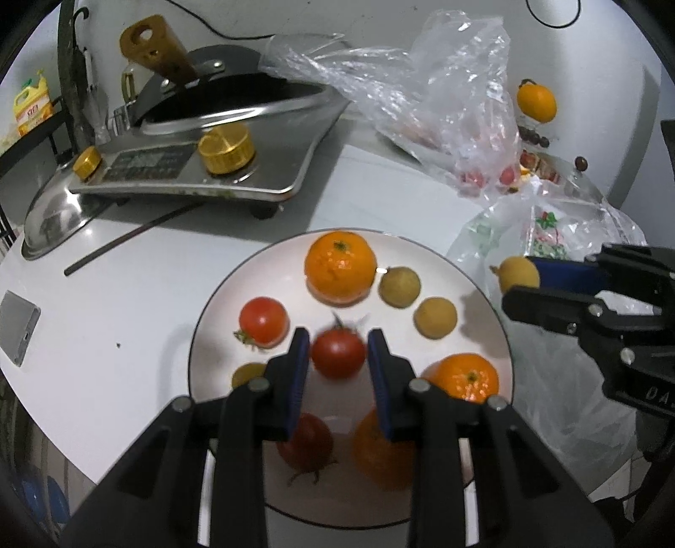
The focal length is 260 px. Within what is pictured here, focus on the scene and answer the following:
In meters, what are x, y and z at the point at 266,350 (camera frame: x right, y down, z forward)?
(-0.040, 0.045, 0.141)

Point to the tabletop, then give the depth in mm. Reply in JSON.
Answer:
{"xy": [127, 304], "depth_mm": 160}

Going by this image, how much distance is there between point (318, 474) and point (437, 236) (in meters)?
0.219

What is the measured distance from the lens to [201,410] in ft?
0.219

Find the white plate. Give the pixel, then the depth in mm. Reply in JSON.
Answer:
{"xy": [220, 295], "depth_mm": 138}

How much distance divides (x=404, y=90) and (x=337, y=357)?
0.363 meters

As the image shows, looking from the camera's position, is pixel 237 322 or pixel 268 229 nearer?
pixel 237 322

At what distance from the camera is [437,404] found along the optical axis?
2.65 inches

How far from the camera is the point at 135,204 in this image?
251 mm

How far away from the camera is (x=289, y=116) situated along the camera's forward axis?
22.1cm

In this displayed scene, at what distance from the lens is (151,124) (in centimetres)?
20.9

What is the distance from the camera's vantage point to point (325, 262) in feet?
0.473

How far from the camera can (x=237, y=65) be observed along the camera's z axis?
0.860ft

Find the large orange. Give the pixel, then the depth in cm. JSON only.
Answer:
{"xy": [340, 267], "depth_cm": 14.3}

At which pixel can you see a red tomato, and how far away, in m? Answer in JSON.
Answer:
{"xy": [338, 353], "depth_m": 0.107}

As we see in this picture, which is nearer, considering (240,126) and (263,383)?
(263,383)

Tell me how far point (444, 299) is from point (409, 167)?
0.251m

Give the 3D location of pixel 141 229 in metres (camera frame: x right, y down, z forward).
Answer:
(-0.208, -0.046, 0.217)

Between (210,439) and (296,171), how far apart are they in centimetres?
15.7

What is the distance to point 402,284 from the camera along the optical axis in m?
0.155
